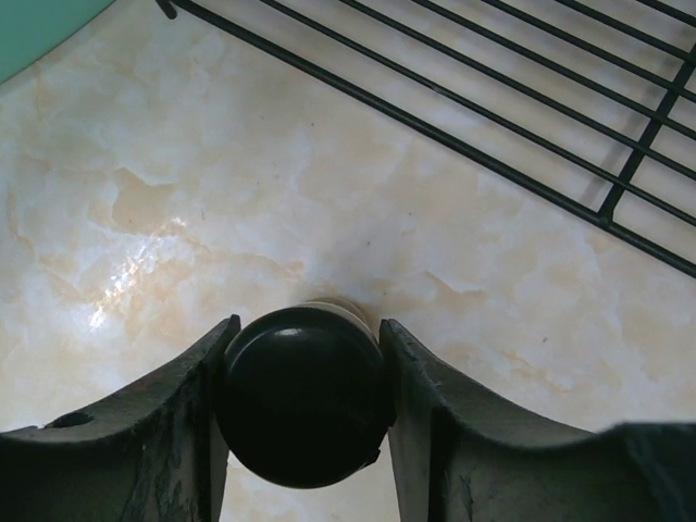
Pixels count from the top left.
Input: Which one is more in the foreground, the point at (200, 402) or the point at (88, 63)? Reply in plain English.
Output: Between the point at (200, 402) and the point at (88, 63), the one closer to the camera is the point at (200, 402).
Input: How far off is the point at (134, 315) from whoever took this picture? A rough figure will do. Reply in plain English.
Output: The z-distance from the camera to the point at (134, 315) is 21 cm.
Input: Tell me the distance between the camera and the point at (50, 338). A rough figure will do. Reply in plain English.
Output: Relative to the camera, the point at (50, 338) sits at a depth of 22 cm.
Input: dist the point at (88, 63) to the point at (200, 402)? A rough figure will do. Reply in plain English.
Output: Going straight from the point at (88, 63) to the point at (200, 402) covers 20 cm.
